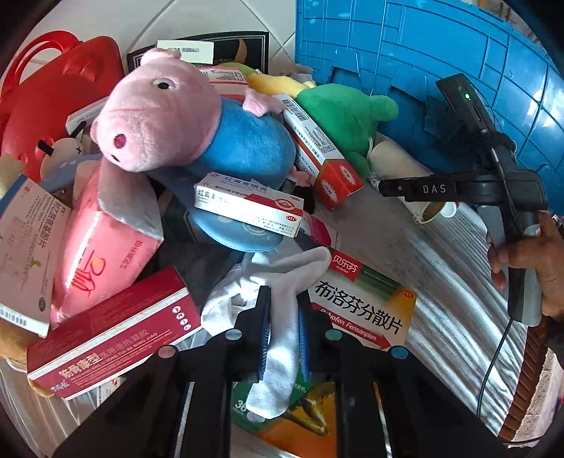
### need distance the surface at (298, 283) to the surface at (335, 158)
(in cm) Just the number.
12.7

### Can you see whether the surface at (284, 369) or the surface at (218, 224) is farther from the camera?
surface at (218, 224)

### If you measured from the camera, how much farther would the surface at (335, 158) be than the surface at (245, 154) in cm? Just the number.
3.8

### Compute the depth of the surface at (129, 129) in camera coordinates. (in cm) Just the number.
7.6

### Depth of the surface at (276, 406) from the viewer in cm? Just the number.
8.6

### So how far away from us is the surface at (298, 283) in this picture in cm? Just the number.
12.0

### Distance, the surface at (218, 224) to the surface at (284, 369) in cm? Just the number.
9.2

